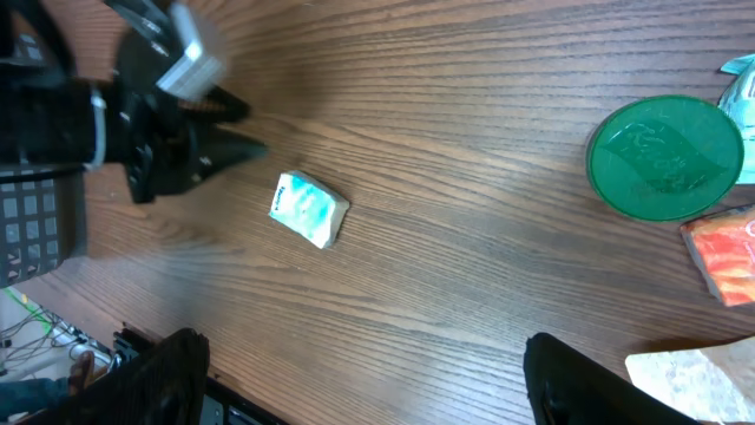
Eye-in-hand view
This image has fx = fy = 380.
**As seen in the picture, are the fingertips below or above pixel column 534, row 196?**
below

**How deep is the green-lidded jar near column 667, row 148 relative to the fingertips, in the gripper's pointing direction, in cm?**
11.9

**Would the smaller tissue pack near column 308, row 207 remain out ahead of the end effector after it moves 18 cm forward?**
yes

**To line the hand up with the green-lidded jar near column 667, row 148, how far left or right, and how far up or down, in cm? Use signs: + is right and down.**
(14.9, -2.0)

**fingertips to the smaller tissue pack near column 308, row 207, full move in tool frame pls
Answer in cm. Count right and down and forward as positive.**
(-6.6, 8.2, 27.2)

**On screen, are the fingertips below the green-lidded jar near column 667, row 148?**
yes

